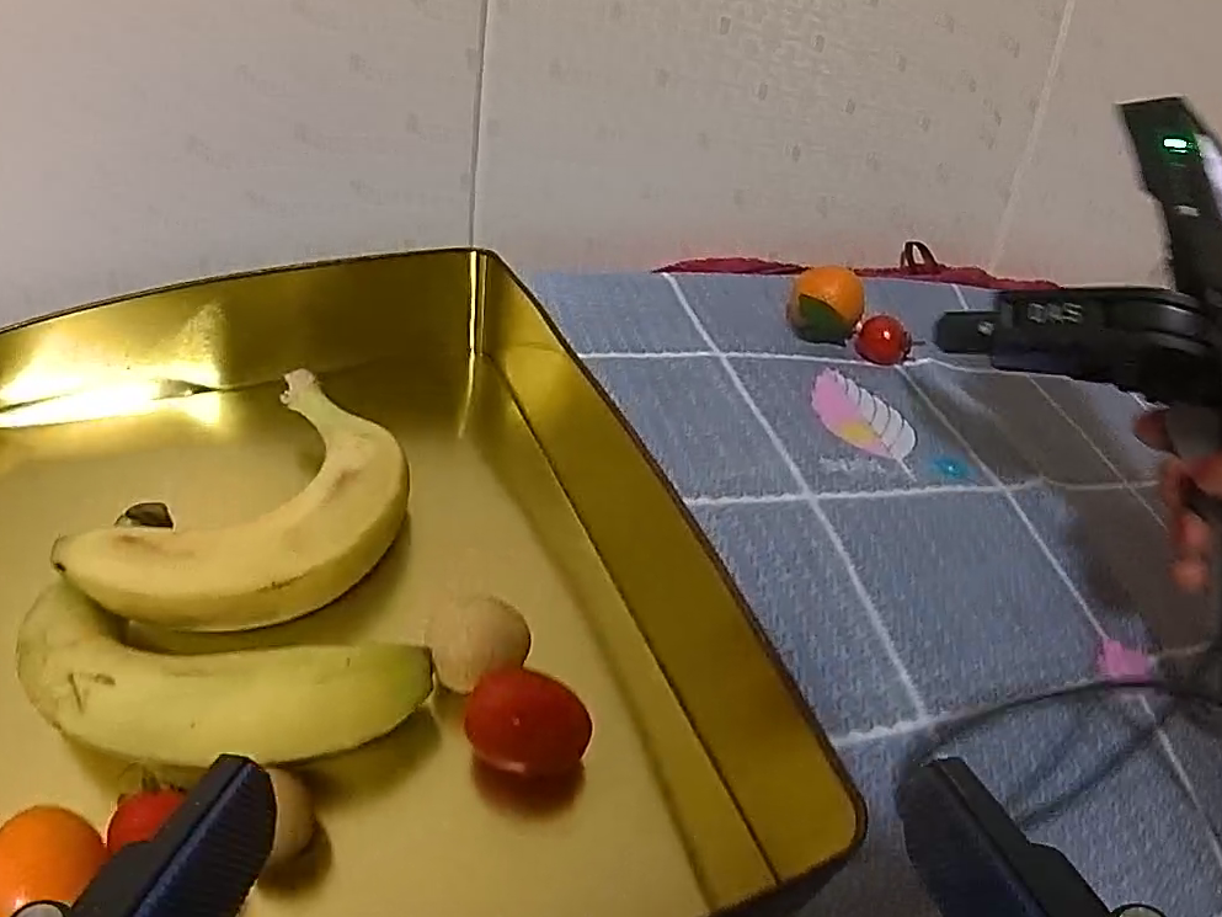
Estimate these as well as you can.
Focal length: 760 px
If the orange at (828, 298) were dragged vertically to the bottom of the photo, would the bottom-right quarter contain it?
yes
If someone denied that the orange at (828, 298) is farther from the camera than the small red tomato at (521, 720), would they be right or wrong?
wrong
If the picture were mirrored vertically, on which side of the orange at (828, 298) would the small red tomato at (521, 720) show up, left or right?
left
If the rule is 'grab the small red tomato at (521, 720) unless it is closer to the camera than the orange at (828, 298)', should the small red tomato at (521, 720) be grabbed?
no
